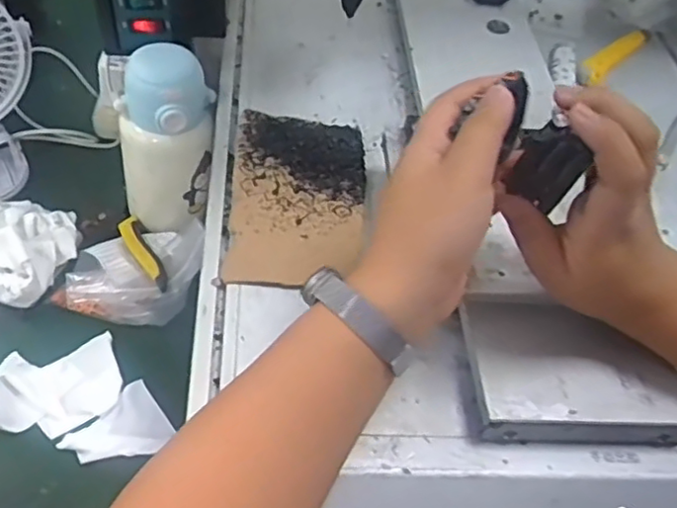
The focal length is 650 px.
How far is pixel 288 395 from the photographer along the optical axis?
0.991ft

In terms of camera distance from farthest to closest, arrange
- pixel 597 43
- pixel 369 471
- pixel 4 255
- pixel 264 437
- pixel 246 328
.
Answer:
pixel 597 43 → pixel 4 255 → pixel 246 328 → pixel 369 471 → pixel 264 437

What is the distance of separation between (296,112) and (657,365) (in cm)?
32.8

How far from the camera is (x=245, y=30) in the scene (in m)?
0.615

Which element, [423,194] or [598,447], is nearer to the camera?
[423,194]

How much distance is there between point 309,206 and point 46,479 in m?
0.281

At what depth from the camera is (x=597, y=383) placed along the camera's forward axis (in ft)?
1.255

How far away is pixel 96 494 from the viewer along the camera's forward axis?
46.6 cm

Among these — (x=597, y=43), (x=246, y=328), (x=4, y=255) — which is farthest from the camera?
(x=597, y=43)

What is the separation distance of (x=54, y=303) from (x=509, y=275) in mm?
389

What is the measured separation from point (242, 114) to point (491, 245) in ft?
0.755

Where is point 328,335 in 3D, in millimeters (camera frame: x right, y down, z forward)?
(-5, 38, 300)

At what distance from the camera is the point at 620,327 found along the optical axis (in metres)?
0.379

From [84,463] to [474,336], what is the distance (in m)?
0.305

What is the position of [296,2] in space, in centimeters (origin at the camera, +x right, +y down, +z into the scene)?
(-4.3, -25.8, 66.0)

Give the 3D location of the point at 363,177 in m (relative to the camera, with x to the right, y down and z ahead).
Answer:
(0.018, -0.058, 0.493)

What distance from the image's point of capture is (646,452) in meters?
0.381

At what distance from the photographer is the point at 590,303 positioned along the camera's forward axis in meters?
0.366

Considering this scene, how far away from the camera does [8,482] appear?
460 millimetres

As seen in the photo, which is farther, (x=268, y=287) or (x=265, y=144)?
(x=265, y=144)

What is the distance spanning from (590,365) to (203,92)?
0.369 m

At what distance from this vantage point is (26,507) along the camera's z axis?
0.451 metres

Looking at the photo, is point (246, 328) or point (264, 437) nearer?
point (264, 437)
